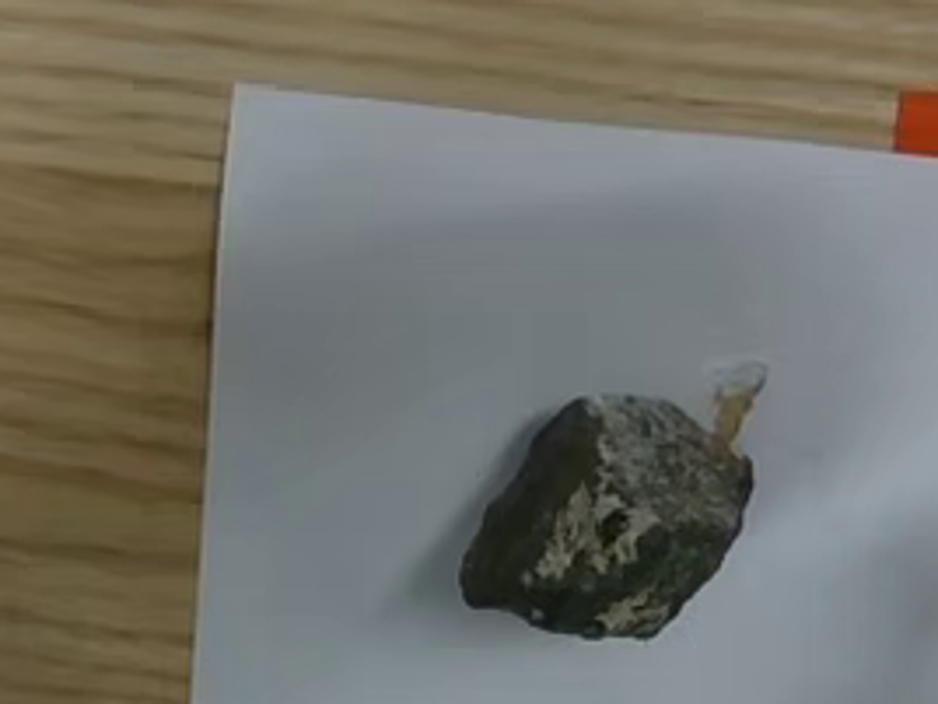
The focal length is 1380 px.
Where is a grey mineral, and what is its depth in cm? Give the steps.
Location: (617, 516)
Endpoints: (514, 481), (718, 563)
Size in the image = sqrt((718 - 514)**2 + (563 - 481)**2) = 220 px
Real size ~ 2.0 cm
Distance from the camera = focal length * real size / size in the image = 1380 * 2.0 / 220 = 12.5 cm
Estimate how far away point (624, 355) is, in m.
0.133
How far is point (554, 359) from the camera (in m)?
0.134
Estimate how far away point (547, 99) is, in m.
0.127
